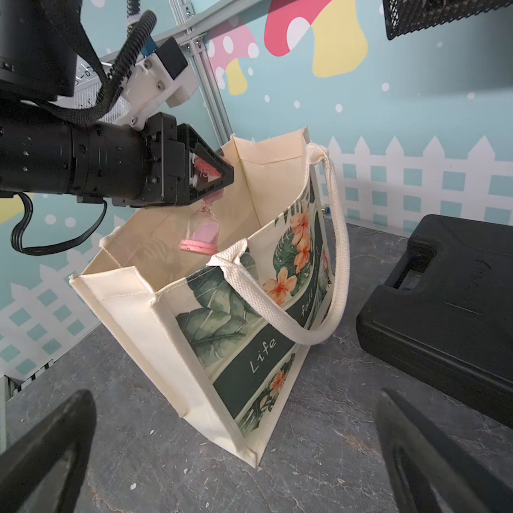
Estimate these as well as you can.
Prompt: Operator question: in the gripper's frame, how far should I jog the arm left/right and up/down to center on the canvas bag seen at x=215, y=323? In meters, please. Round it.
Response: left: 0.02 meters, then down: 0.08 meters

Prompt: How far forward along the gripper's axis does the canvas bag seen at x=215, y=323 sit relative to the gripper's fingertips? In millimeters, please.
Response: roughly 135 millimeters

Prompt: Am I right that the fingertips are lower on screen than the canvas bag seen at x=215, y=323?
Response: yes

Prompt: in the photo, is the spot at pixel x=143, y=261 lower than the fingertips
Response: no

